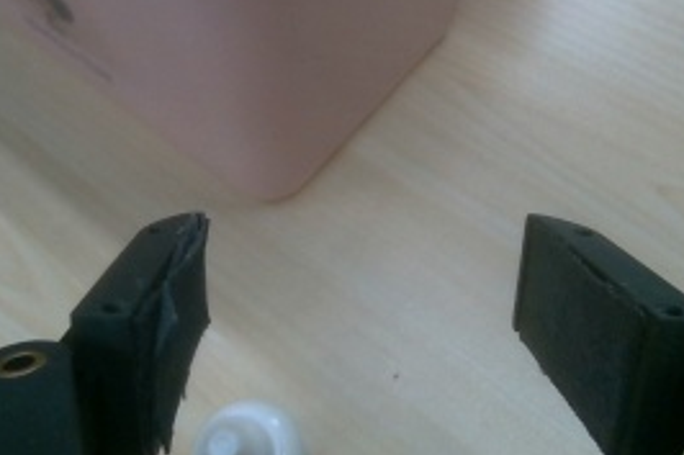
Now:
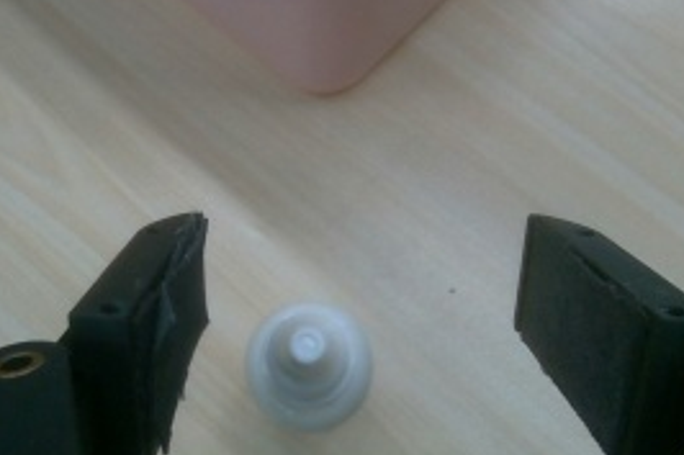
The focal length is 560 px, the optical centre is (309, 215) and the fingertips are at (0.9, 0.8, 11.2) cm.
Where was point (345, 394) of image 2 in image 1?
out of view
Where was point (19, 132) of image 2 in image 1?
out of view
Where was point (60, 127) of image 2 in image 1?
[34, 245]
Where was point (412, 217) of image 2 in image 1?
[355, 308]
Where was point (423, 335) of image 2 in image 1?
[367, 421]
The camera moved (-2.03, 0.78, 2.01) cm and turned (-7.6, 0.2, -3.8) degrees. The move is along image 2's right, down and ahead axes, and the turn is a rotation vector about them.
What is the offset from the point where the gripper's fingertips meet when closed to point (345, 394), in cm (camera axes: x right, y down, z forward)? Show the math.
Match in image 1: out of view, so can't triangulate
Estimated depth ≈ 17.5 cm
Right of the camera = (x − centre x) × depth / focal length = (345 − 309) × 17.5 / 560 = 1.1 cm
Down from the camera = (y − centre y) × depth / focal length = (394 − 215) × 17.5 / 560 = 5.6 cm
Offset = (right, down, depth) − fingertips = (1.1, 5.6, 17.5) − (0.9, 0.8, 11.2) = (0.2, 4.8, 6.3) cm
Between the fingers? no
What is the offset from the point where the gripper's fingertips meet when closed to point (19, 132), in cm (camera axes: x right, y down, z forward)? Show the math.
Match in image 1: out of view, so can't triangulate
Estimated depth ≈ 20.6 cm
Right of the camera = (x − centre x) × depth / focal length = (19 − 309) × 20.6 / 560 = -10.7 cm
Down from the camera = (y − centre y) × depth / focal length = (132 − 215) × 20.6 / 560 = -3.1 cm
Offset = (right, down, depth) − fingertips = (-10.7, -3.1, 20.6) − (0.9, 0.8, 11.2) = (-11.6, -3.9, 9.4) cm
Between the fingers? no
